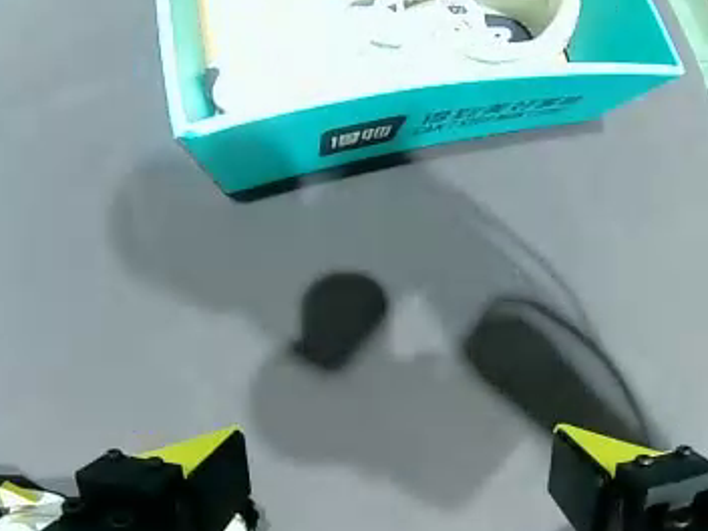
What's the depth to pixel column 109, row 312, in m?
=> 0.322 meters
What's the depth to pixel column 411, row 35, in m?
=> 0.248 meters
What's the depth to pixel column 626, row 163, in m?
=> 0.381 meters
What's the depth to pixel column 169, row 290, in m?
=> 0.329 meters
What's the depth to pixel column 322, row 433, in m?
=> 0.338 meters
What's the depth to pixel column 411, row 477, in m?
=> 0.343 meters
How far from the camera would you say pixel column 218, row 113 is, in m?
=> 0.298 meters
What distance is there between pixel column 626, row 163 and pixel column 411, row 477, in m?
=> 0.388 meters
